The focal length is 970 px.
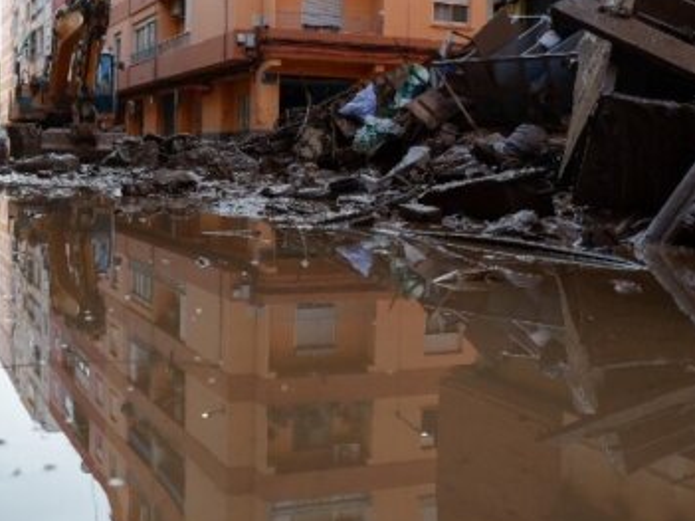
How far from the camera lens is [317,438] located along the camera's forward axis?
2.19m

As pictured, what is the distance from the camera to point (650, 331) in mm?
3568

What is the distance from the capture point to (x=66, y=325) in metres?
3.25

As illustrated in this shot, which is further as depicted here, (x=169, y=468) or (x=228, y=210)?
(x=228, y=210)

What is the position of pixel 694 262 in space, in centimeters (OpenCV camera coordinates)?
(194, 1, 568)

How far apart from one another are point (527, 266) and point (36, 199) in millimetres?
6132

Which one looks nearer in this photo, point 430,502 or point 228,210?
point 430,502

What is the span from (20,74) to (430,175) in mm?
59091

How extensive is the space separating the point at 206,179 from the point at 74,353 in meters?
11.5

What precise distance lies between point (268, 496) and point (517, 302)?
2467mm

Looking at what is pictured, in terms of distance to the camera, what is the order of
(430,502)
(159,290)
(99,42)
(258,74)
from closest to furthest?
(430,502) → (159,290) → (99,42) → (258,74)

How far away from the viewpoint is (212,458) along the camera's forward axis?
2023 millimetres

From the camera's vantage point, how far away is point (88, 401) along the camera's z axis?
2364 mm

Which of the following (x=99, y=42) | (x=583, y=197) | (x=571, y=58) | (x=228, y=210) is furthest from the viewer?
(x=99, y=42)

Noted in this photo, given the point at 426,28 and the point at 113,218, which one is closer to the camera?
the point at 113,218

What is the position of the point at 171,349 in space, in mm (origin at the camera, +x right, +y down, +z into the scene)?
(-547, 277, 2973)

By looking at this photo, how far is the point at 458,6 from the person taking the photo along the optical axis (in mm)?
30176

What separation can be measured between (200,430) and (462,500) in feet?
2.13

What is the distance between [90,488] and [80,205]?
751 centimetres

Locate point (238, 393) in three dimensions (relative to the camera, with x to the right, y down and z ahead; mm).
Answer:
(-287, 350, 2535)

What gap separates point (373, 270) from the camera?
496 centimetres

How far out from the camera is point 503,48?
12773mm

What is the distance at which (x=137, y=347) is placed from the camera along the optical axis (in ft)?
9.75
